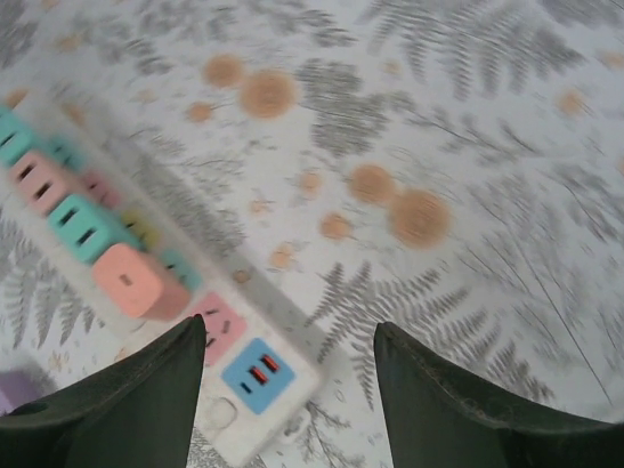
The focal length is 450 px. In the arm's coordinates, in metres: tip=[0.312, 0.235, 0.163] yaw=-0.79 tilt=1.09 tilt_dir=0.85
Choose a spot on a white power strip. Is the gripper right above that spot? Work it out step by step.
White power strip: at (227, 421)
Spot straight below the gripper: (321, 350)
Offset right in the image ≈ -0.054 m
Offset up in the image ≈ -0.043 m
Image right, in the arm's axes = (cos(yaw), sin(yaw)) = (cos(-0.79), sin(-0.79)) = (0.704, -0.710)
Image up, in the arm's axes = (-sin(yaw), cos(yaw)) = (0.710, 0.704)
Move = offset right × image right + offset up × image up = -0.054 × (0.704, -0.710) + (-0.043) × (0.710, 0.704) = (-0.069, 0.008) m
Goal = tip + move = (0.312, 0.235) + (-0.069, 0.008) = (0.243, 0.243) m
Distance to move = √((-0.069)² + 0.008²) = 0.069 m
Lined up (within 0.02 m)? 0.069 ≥ 0.02, so no
